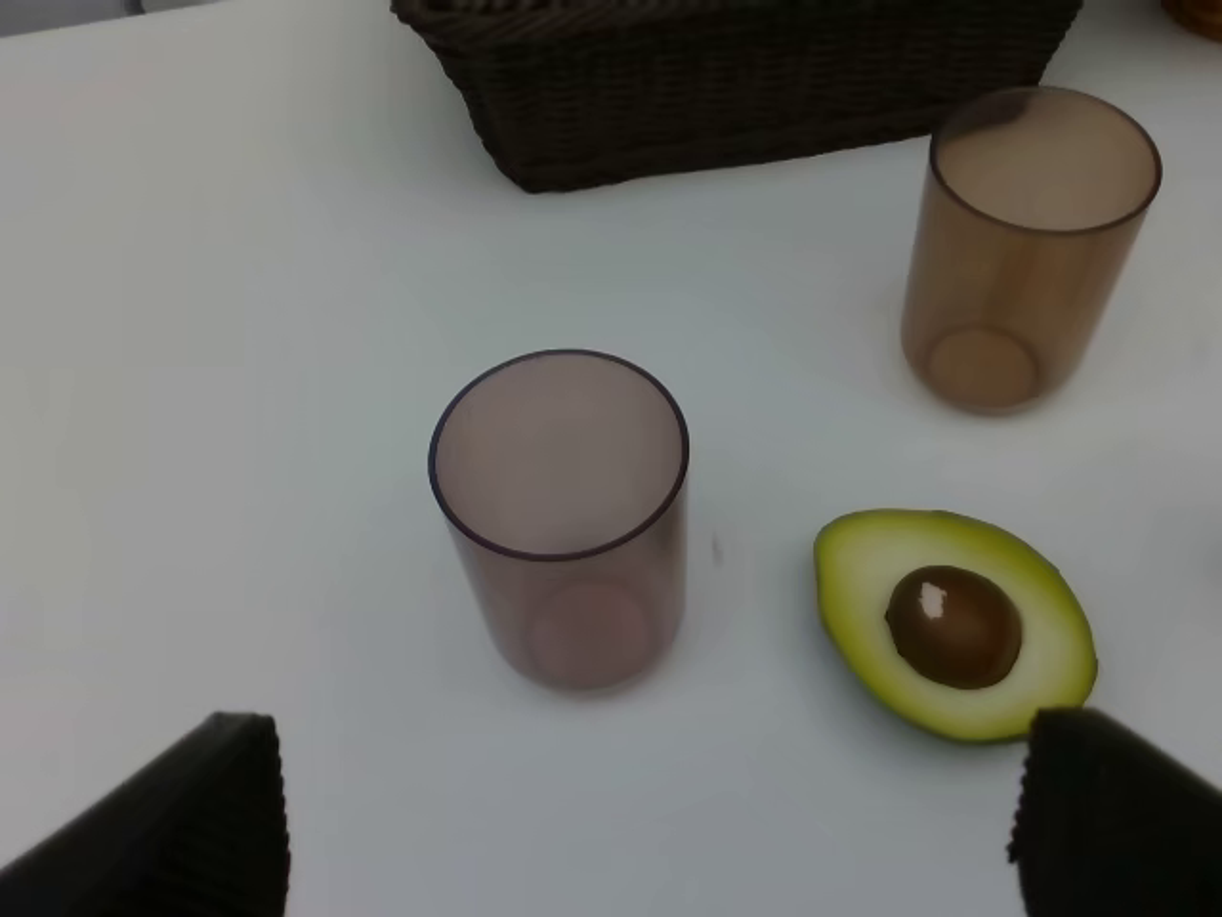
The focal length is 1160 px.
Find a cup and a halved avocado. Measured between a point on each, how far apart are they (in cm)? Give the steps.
Cup: at (558, 514), depth ≈ 39.5 cm
Halved avocado: at (953, 619), depth ≈ 34.1 cm
Difference across the image ≈ 12.1 cm
Depth difference = 39.5 − 34.1 = 5.4 cm
Total distance = √(difference across the image² + depth difference²) = √(12.1² + 5.4²) = 13.3 cm
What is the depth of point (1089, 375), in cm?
44.7
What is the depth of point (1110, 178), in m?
0.383
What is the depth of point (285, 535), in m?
0.426
